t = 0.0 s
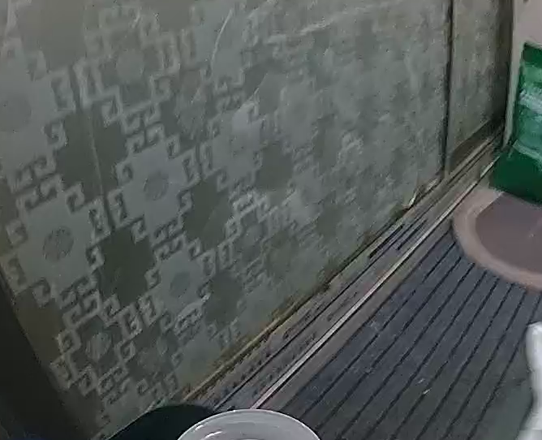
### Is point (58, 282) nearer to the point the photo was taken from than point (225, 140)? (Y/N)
Y.

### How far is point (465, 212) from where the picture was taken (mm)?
1171 mm.

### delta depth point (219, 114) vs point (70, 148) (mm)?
121 mm.

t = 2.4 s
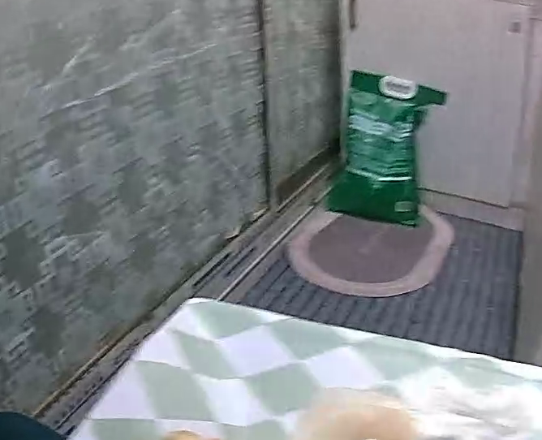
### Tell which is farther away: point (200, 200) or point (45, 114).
Point (200, 200).

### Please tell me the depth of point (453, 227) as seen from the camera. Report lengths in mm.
1370 mm.

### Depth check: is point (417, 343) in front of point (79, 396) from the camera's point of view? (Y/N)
Y.

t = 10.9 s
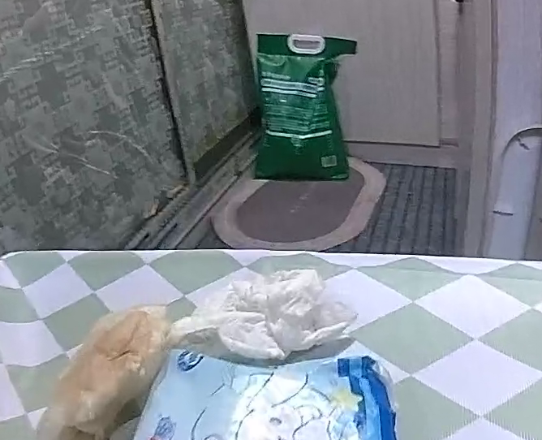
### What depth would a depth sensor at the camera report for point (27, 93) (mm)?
678 mm.

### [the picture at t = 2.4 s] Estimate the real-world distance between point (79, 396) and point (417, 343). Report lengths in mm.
590 mm.

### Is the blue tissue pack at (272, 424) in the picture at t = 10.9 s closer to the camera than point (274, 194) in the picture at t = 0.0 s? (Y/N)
Y.

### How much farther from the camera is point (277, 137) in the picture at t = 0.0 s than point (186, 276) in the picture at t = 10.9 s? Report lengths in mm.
349 mm.

